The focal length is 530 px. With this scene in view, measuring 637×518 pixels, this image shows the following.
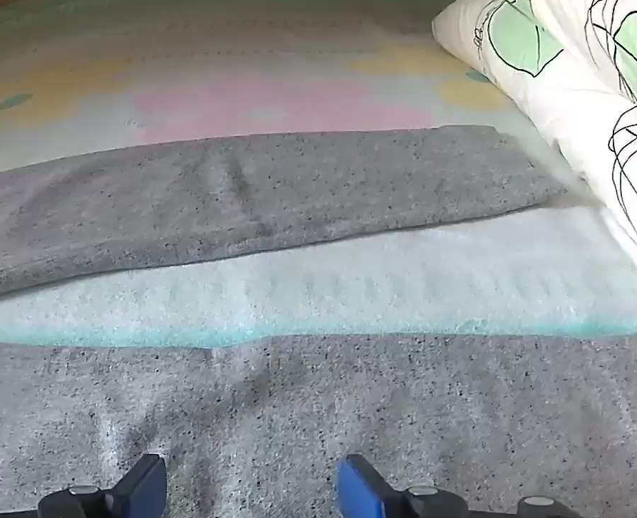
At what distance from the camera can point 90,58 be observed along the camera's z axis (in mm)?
652

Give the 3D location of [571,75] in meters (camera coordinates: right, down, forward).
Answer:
(0.245, -0.187, 0.457)

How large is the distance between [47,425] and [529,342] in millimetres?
270

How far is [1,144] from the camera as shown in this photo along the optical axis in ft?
1.538

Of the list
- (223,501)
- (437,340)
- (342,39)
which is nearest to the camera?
(223,501)

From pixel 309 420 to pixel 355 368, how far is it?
0.132 feet

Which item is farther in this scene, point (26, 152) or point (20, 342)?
point (26, 152)

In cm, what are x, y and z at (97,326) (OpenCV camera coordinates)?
(-12.9, 3.7, 29.1)

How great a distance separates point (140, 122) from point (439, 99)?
12.88 inches

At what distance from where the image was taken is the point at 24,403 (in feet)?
0.798

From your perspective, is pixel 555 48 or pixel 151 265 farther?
pixel 555 48

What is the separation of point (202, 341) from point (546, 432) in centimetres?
19.2

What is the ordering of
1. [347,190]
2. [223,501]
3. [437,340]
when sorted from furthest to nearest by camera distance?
[347,190], [437,340], [223,501]

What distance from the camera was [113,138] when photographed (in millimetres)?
470

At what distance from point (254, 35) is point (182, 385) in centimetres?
61.7

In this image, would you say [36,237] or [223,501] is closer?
[223,501]

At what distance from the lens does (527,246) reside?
380 mm

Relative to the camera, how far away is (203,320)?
0.300m

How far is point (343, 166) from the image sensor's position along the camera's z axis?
1.416 ft

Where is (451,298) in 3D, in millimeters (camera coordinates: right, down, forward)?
(84, 23, 330)

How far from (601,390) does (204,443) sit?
221 mm

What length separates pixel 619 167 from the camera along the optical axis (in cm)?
39.6

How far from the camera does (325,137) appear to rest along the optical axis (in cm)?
47.1
